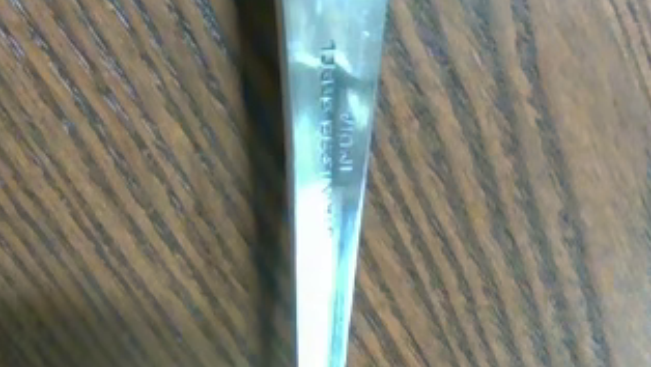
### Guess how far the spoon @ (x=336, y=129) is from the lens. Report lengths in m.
0.083 meters

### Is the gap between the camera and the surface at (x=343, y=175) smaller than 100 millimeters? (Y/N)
Y

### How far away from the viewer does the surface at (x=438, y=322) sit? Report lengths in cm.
9.2 centimeters

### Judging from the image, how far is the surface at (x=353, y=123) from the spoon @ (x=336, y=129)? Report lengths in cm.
0.2 centimeters

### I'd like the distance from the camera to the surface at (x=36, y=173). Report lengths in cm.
8.1 centimeters

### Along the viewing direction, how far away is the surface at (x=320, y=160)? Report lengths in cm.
8.4 centimeters

